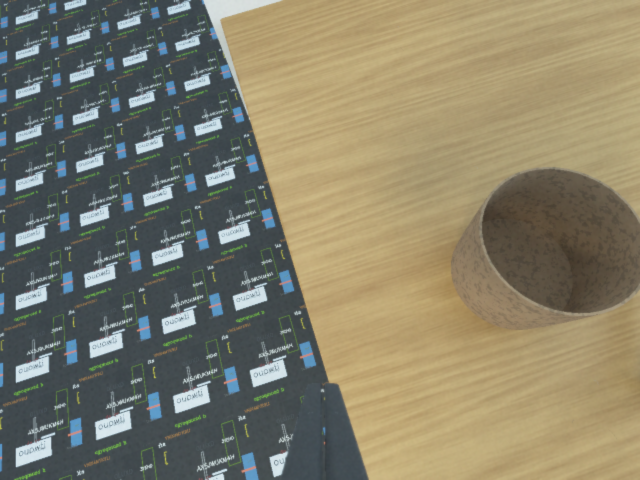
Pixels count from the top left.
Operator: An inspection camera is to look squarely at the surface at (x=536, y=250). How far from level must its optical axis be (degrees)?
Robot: 90
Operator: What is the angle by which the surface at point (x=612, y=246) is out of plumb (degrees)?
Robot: 1
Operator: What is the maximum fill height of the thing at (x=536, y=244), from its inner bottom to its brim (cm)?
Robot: 7.6
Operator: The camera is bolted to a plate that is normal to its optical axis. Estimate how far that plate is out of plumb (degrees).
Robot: 69
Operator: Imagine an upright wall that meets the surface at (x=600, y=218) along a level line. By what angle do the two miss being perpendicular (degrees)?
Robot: 89
